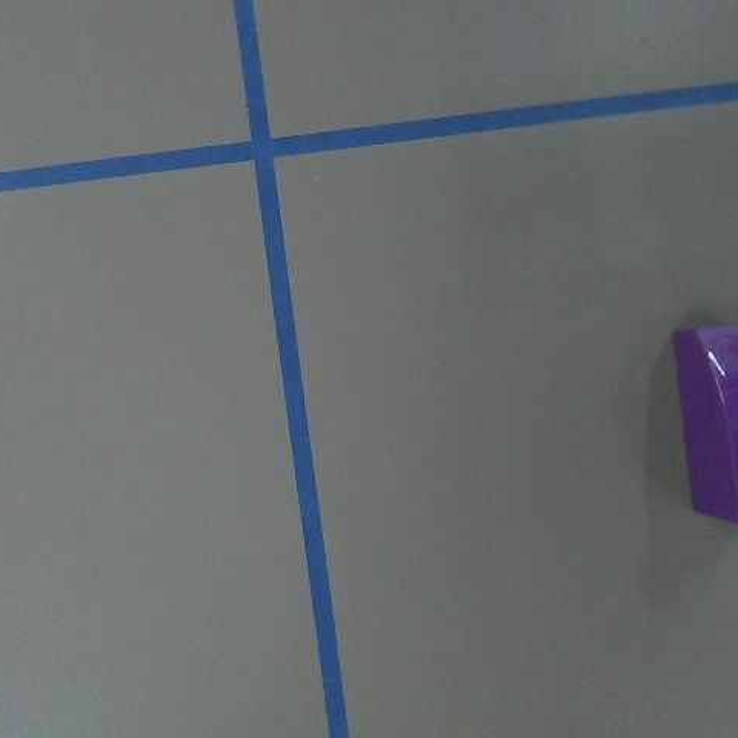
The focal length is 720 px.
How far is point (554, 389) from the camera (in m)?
0.371
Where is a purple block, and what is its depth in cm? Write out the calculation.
Position in the image: (723, 443)
Edges: (718, 326), (718, 518)
Size in pixels = 518 - 326 = 192 px
Actual size ≈ 9.5 cm
Distance = focal length × actual size / size in pixels = 720 × 9.5 / 192 = 35.6 cm
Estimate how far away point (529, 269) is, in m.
0.371
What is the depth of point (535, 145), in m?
0.372
